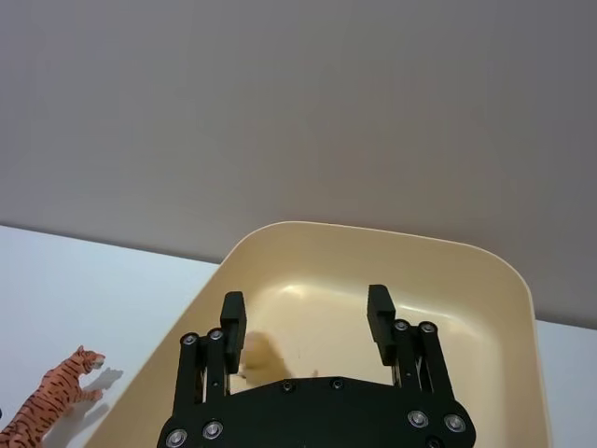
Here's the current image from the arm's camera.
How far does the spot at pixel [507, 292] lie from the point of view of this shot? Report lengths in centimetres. 28.9
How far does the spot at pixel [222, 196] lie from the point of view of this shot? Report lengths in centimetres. 38.9
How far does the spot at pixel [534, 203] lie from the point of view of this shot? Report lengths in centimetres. 27.8
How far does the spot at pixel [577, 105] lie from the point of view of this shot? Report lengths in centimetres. 22.8
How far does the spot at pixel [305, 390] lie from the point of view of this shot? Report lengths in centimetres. 11.3
